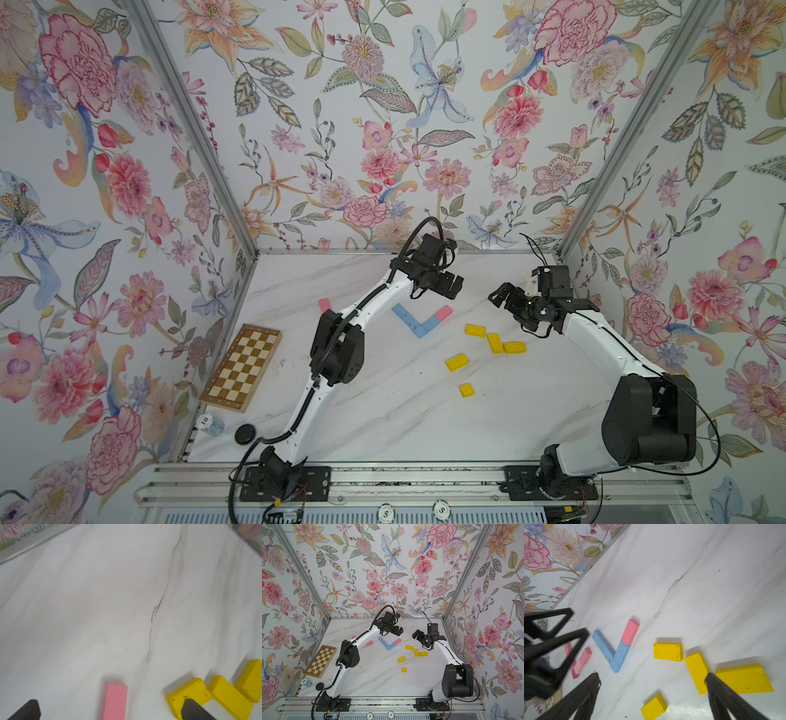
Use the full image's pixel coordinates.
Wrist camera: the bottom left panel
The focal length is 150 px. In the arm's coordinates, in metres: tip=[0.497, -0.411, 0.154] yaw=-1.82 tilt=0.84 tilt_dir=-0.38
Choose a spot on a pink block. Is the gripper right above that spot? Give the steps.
Pink block: at (114, 711)
Spot straight below the gripper: (98, 694)
Offset right in the image ≈ 0.019 m
Offset up in the image ≈ -0.018 m
Image right, in the arm's axes = (cos(yaw), sin(yaw)) = (cos(-1.82), sin(-1.82)) = (-0.247, -0.969)
Image up, in the arm's axes = (-sin(yaw), cos(yaw)) = (0.969, -0.247)
Move = offset right × image right + offset up × image up = 0.019 × (-0.247, -0.969) + (-0.018) × (0.969, -0.247) = (-0.022, -0.014) m
Goal = tip + move = (0.497, -0.411) + (-0.022, -0.014) = (0.475, -0.425) m
Distance to move = √((-0.022)² + (-0.014)²) = 0.026 m
Lined up (within 0.02 m)? 0.026 ≥ 0.02, so no
